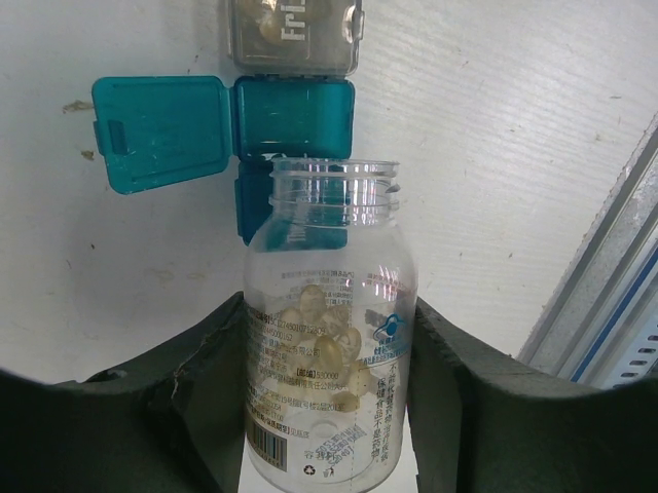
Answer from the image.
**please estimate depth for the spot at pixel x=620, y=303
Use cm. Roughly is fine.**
25

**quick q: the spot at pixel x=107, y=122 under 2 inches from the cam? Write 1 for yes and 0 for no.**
0

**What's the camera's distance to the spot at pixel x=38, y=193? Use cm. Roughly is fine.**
14

